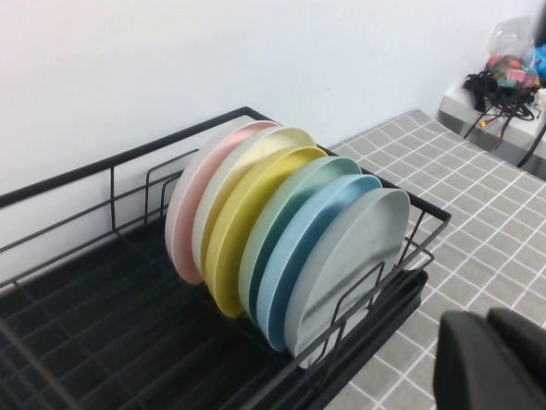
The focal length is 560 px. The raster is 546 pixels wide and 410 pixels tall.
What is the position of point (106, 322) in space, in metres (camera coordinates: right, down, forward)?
(-0.160, 0.113, 0.537)

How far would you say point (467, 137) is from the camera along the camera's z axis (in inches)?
45.70

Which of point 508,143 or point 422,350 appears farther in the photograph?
point 508,143

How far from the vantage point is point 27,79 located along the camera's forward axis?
0.47 meters

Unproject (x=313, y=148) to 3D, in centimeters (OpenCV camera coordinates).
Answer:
(3.7, -5.3, 51.9)

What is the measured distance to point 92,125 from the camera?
0.54 m

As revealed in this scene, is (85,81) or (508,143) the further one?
(508,143)

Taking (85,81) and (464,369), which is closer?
(464,369)

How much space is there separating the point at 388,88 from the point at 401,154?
4.66 inches

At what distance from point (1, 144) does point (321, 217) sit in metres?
0.28

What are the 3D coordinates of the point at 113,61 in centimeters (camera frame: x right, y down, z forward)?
(-14.8, -13.3, 51.9)

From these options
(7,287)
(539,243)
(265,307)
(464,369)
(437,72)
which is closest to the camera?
(464,369)

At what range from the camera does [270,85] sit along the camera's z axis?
70.8cm

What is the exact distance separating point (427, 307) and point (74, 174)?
0.40 m

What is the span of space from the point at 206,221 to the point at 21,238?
0.20m

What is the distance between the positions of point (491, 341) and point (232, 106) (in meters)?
0.60

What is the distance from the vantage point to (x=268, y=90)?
709 millimetres

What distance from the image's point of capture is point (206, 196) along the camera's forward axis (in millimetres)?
486

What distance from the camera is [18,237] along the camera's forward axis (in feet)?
1.77

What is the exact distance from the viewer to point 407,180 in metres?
0.85

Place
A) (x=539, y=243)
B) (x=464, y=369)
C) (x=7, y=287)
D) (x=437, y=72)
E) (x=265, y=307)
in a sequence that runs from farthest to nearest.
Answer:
1. (x=437, y=72)
2. (x=539, y=243)
3. (x=7, y=287)
4. (x=265, y=307)
5. (x=464, y=369)

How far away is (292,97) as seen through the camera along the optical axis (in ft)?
2.48

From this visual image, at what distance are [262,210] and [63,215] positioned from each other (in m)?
0.23
